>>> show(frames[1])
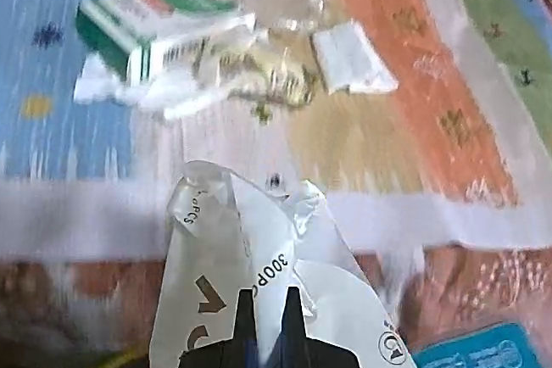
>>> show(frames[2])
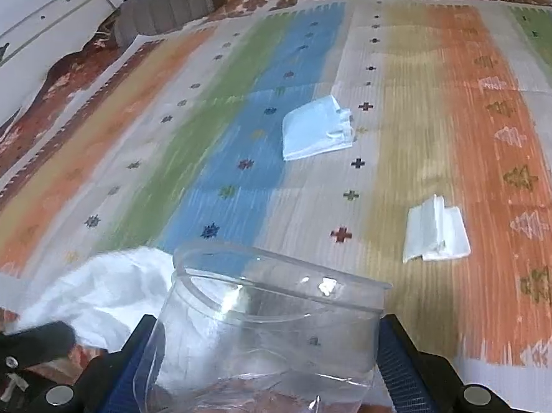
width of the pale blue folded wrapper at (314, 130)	92 millimeters
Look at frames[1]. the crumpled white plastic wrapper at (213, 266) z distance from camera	146 millimeters
